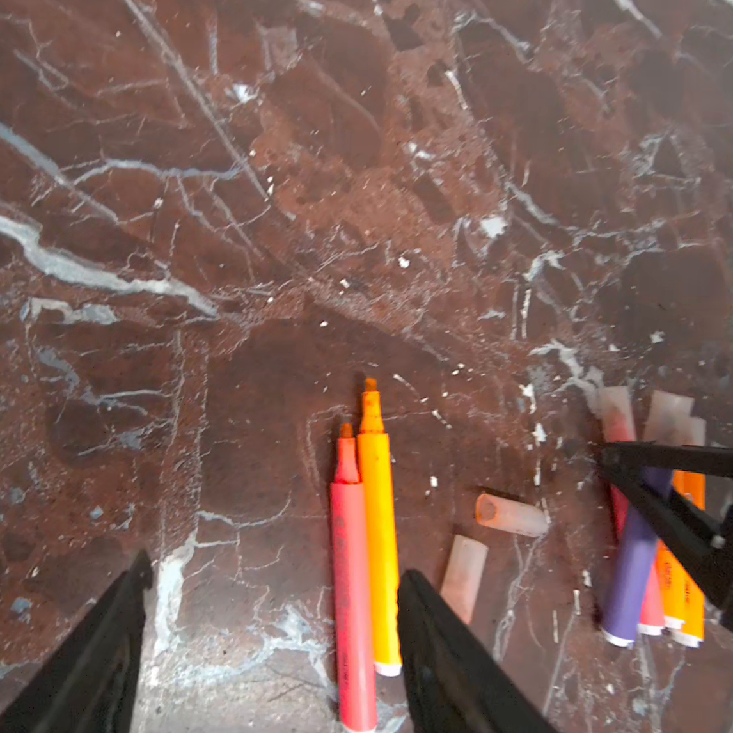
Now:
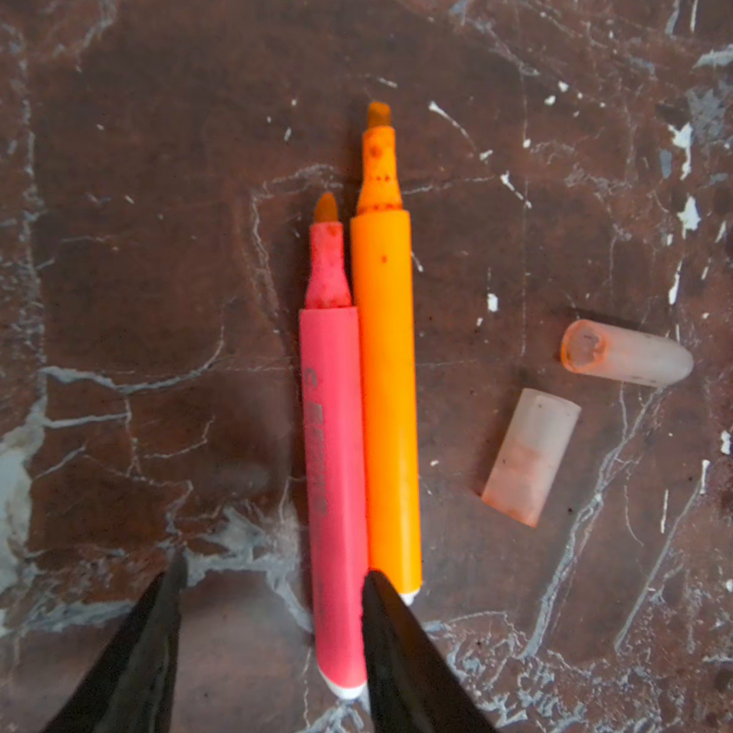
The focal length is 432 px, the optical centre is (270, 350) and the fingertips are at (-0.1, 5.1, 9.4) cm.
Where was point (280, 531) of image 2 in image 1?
[318, 624]
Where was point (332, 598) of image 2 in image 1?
[352, 668]
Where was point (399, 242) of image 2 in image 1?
[384, 450]
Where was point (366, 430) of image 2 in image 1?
[369, 557]
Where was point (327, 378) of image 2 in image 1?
[347, 524]
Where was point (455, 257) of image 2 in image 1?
[412, 455]
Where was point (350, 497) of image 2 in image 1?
[360, 601]
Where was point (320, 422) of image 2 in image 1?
[343, 550]
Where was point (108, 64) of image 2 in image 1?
[243, 357]
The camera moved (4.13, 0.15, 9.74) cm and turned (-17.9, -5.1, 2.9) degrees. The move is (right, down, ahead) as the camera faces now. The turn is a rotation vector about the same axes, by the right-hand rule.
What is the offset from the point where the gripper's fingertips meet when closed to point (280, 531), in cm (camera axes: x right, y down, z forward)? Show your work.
Match in image 1: (318, 624)
Lens distortion: small
With the camera's turn undone = (318, 624) rotated by (17.9, 5.1, -2.9) degrees = (358, 461)
Disparity in x = 358 - 280 = 78 px
Pixels from centre = 358 - 270 = 88 px
Depth = (focal length * move right - pixels from centre * move ahead) / disparity = (432 * 4.13 - 88 * 9.74) / 78 = (1784.16 - 857.12) / 78 = 927.04 / 78 = 11.9 cm
Right of the camera: about 0.3 cm
Down from the camera: about 4.6 cm
Offset = (right, down, depth) - fingertips = (0.3, 4.6, 11.9) - (-0.1, 5.1, 9.4) = (0.4, -0.5, 2.5) cm
Is that point where the fingertips would close? no
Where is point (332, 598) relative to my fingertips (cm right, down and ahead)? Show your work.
Match in image 1: (352, 668)
Lens distortion: small, but non-square pixels can throw off triangulation
Depth by eye: about 11.3 cm
Right of the camera: about 1.6 cm
Down from the camera: about 6.1 cm
Offset = (right, down, depth) - fingertips = (1.6, 6.1, 11.3) - (-0.1, 5.1, 9.4) = (1.7, 1.0, 1.9) cm
Is that point where the fingertips would close? maybe
